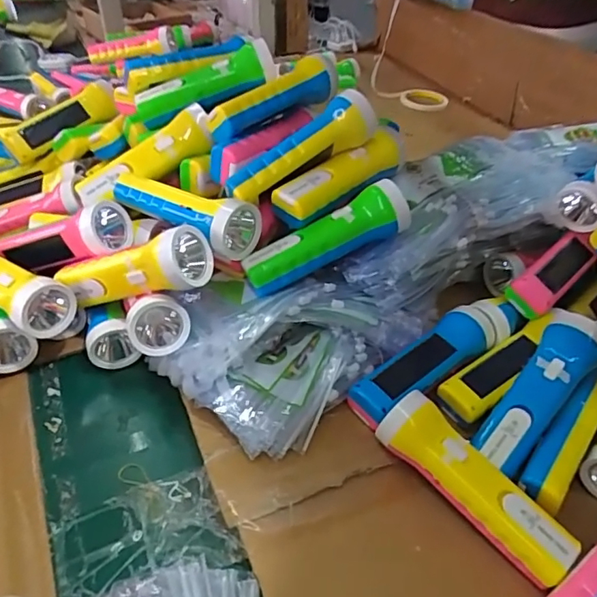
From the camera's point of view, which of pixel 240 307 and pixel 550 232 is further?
pixel 550 232

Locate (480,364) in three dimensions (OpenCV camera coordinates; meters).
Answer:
(0.171, 0.062, 0.489)

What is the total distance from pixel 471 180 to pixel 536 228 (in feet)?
0.278

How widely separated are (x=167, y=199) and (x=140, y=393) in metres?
0.192

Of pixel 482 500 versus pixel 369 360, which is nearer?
pixel 482 500

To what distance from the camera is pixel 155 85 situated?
597 millimetres

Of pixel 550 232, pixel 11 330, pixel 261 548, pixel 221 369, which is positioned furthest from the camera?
pixel 550 232

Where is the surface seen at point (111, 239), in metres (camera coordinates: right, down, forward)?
(-0.182, -0.057, 0.505)

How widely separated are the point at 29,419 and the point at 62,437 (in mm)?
41

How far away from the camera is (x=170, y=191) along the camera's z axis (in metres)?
0.499

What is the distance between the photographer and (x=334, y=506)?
16.35 inches

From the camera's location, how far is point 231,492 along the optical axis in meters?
0.415

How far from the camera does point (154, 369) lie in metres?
0.497

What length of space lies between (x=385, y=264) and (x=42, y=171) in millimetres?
474

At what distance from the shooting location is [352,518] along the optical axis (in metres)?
0.409

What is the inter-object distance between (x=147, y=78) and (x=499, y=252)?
0.442 meters

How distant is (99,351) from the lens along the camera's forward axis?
523 millimetres

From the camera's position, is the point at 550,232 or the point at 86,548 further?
the point at 550,232

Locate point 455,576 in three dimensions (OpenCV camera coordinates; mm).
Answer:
(114, 203, 379)

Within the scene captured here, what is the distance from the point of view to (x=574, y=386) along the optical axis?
0.444m

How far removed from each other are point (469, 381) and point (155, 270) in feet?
0.973

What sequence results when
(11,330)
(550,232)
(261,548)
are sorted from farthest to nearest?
(550,232)
(11,330)
(261,548)

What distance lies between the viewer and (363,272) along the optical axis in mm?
506
